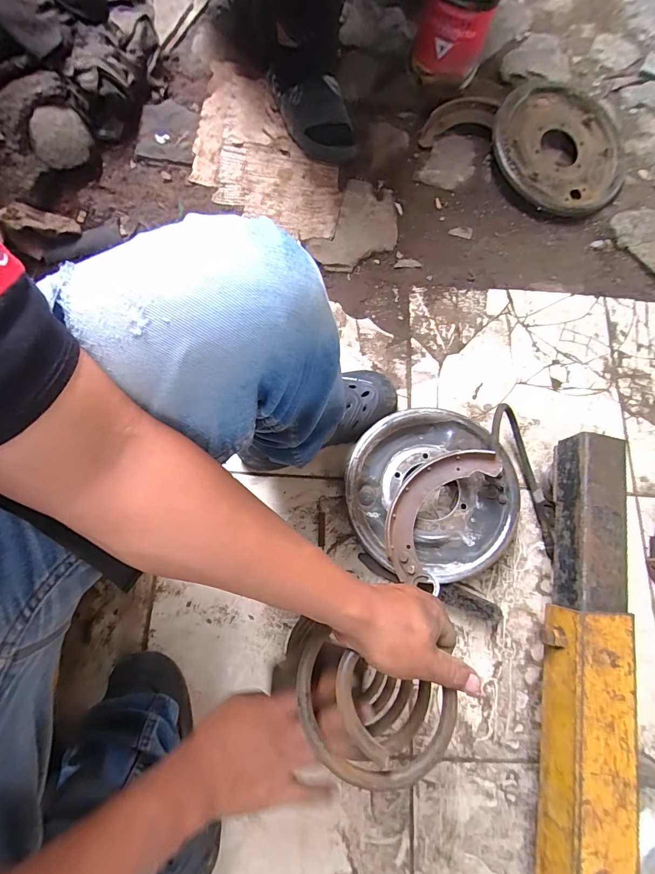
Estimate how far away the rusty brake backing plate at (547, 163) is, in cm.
83.0
